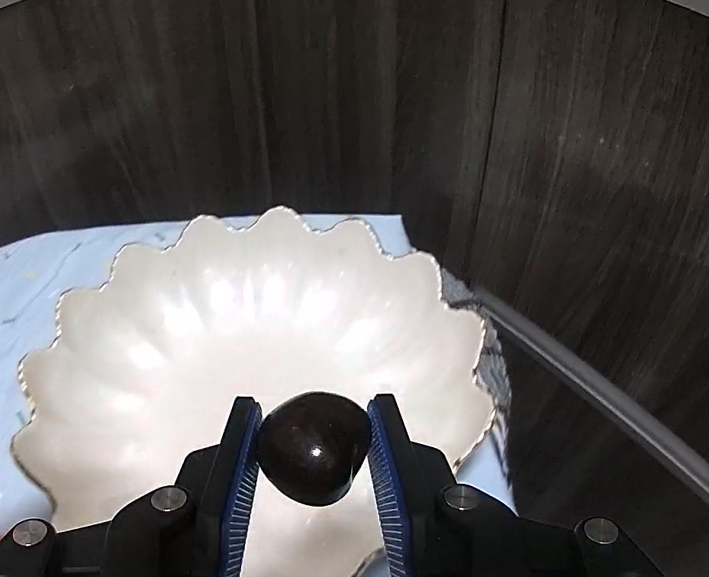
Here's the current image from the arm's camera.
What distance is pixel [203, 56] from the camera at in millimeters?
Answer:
541 millimetres
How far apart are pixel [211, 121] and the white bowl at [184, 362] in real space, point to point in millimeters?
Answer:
407 millimetres
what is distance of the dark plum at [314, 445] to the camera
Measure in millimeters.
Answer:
101 millimetres
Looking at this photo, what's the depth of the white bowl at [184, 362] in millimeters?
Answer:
327 millimetres
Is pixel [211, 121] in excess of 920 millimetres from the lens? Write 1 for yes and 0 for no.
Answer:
0
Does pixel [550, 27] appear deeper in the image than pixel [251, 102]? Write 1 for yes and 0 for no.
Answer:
0
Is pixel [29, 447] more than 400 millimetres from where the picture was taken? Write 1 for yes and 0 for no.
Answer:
0
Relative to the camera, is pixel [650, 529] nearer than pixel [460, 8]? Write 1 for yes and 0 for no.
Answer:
0
